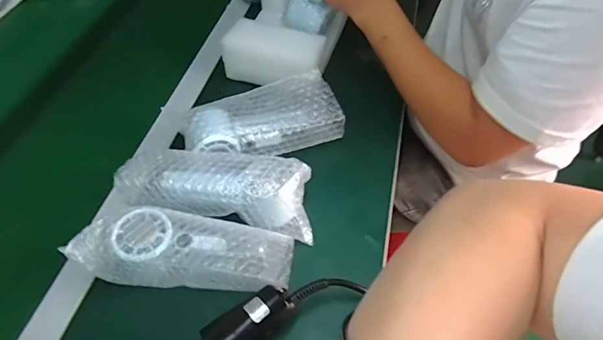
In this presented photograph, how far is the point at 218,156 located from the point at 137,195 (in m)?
0.093

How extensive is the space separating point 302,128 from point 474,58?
256 mm

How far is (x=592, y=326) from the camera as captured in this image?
7.90 inches

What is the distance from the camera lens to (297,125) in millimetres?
507

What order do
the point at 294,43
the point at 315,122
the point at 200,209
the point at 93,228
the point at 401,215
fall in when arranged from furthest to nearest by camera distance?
the point at 401,215 → the point at 294,43 → the point at 315,122 → the point at 200,209 → the point at 93,228

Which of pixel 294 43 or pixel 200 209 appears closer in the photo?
pixel 200 209

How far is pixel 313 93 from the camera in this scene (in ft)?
1.722

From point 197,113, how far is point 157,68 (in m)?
0.508

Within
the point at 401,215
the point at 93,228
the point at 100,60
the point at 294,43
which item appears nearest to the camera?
the point at 93,228

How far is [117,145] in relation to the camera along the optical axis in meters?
0.897

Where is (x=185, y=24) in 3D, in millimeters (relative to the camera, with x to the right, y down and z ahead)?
(-268, -335, 954)

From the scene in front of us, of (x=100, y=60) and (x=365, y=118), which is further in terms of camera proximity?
(x=100, y=60)

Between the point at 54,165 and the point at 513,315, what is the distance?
88.5cm

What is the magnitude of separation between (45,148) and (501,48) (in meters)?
0.842

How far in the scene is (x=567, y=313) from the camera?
8.29 inches

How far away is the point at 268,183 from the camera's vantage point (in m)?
0.428

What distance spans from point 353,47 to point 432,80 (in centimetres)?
19.3

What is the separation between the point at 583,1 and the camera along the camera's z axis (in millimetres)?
354

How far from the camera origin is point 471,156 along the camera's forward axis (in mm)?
512

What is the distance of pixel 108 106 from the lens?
88.8cm

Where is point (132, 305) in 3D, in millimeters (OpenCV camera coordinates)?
(-170, 137, 415)

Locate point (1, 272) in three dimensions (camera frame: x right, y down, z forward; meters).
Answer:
(-0.576, 0.197, 0.792)
